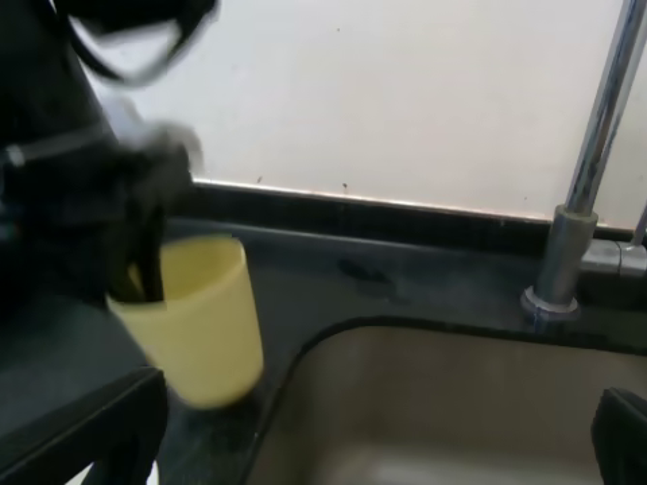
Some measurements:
Projected onto the approach axis, the distance from the fingertips to the tap comes to 27.0 cm.
In the photo, the tap is found to the right of the gripper.
